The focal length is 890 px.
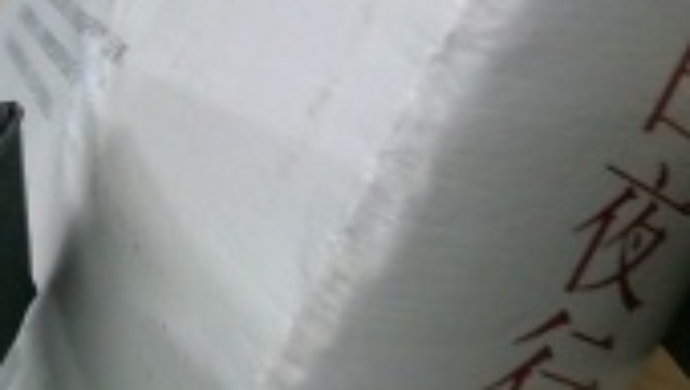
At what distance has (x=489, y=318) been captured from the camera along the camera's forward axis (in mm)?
65

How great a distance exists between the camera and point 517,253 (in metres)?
0.064

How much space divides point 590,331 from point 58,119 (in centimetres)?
9.4

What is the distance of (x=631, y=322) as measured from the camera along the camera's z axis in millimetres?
70

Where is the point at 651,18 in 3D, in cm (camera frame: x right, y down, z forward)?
(2.0, -1.2, 6.1)

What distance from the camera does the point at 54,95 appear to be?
0.459 ft

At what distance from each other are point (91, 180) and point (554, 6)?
2.73 inches

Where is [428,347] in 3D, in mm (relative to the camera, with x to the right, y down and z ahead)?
(6, 11, 65)

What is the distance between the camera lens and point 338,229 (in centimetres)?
6.6

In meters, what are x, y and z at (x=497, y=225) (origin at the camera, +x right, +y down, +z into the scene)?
(0.010, 0.002, 0.063)

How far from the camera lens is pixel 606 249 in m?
0.066

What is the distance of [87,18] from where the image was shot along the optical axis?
0.463 ft

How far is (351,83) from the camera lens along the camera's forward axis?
2.75 inches

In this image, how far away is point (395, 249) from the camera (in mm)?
64
